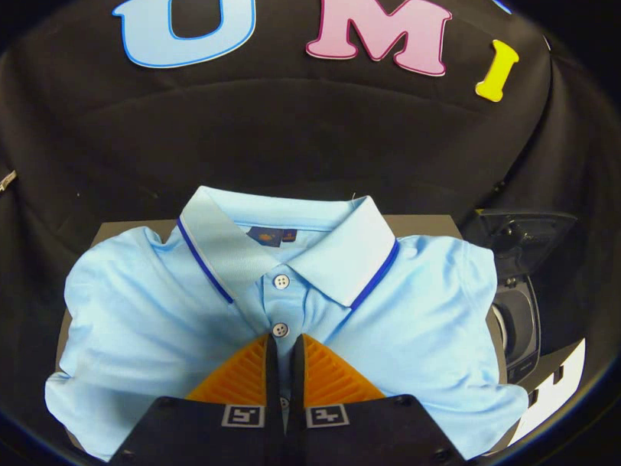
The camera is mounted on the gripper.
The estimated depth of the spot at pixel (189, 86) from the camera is 396 mm.
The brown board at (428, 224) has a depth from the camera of 237 mm.
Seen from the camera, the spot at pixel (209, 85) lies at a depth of 409 mm.
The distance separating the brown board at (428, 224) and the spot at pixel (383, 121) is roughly 480 mm.
